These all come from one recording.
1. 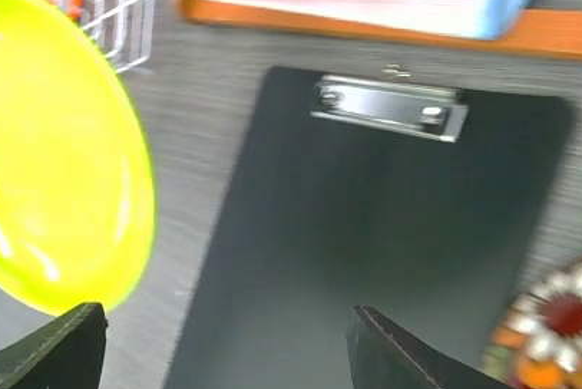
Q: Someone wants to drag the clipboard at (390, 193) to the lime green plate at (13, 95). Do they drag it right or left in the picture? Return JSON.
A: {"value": "left"}
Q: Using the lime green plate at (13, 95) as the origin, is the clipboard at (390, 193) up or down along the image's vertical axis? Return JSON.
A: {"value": "down"}
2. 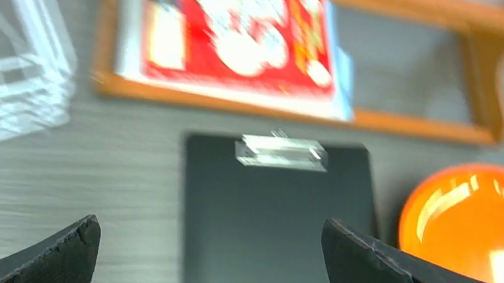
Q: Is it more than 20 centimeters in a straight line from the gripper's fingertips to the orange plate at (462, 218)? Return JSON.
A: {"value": true}
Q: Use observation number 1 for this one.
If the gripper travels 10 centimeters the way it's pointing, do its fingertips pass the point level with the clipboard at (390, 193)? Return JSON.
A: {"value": false}
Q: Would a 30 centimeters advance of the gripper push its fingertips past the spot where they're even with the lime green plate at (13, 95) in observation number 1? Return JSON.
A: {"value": true}
